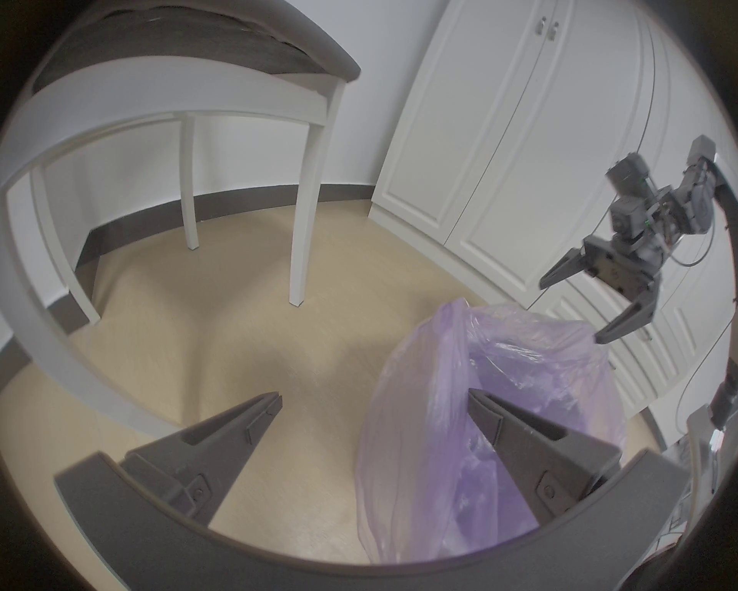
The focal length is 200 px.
- nearer of the spot at (369, 399) and the spot at (224, 233): the spot at (369, 399)
- the spot at (207, 383) to the spot at (433, 293) straight line: 63.7 cm
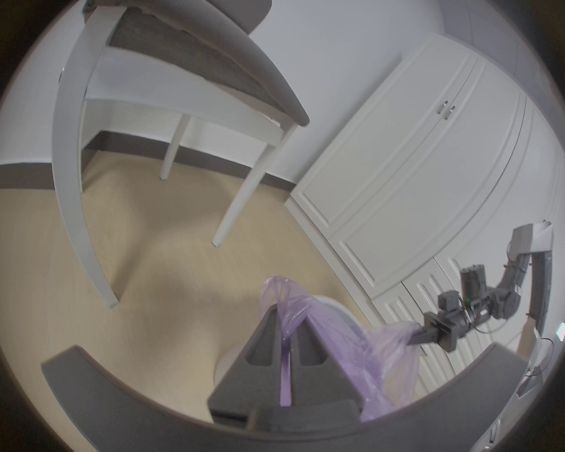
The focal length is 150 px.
- nearer of the spot at (295, 214) and the spot at (370, 311): the spot at (370, 311)
- the spot at (154, 247) to the spot at (208, 236) straight line: 17.6 cm
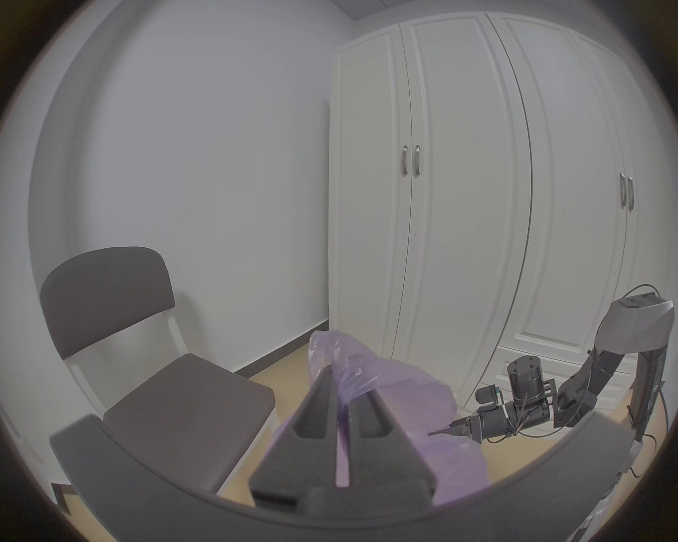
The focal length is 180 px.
- nearer of the spot at (302, 162) and the spot at (220, 335): the spot at (220, 335)
- the spot at (366, 297) to the spot at (220, 335) straight line: 70.2 cm
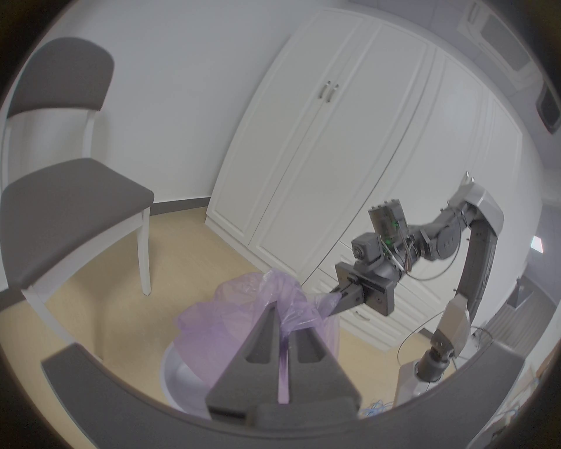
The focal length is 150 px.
- nearer of the spot at (175, 334) and the spot at (372, 336): the spot at (175, 334)
- the spot at (337, 165) to the spot at (410, 152) straight line: 34.7 cm
